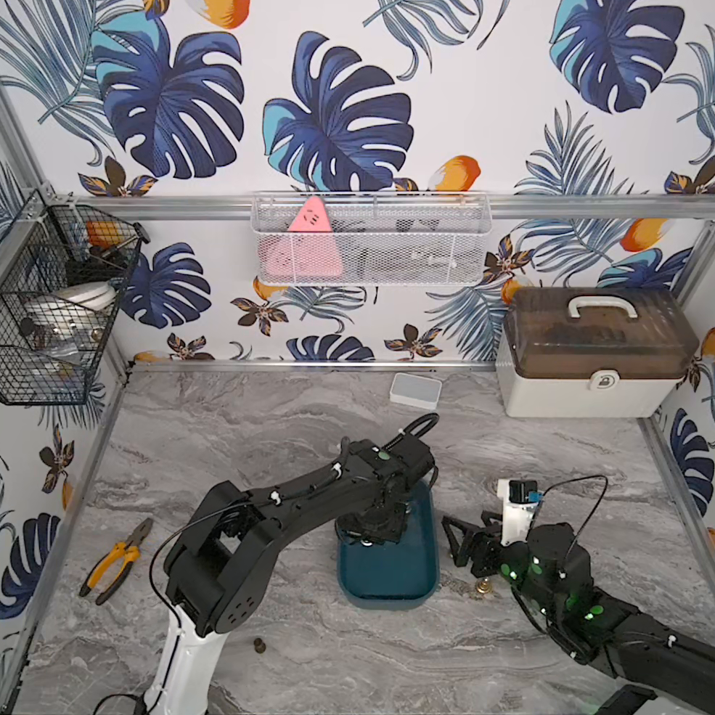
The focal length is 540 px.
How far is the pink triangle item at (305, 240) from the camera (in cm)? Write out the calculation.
True span ≈ 12.2 cm
Edge pixels: (305, 202), (305, 277)
Span in the image = 277 − 202 = 75 px
Depth = focal length × true span / span in the image = 540 × 12.2 / 75 = 87.8 cm
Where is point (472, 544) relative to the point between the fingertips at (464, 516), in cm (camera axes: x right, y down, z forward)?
-0.7, 2.3, -9.3
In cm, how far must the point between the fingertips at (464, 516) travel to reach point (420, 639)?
20.9
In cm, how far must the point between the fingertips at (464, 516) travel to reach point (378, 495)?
22.9
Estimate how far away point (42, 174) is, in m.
0.917
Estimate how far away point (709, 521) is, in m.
1.041
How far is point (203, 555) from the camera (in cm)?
54.6
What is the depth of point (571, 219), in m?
0.993
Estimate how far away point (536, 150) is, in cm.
89.8
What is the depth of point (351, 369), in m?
1.270
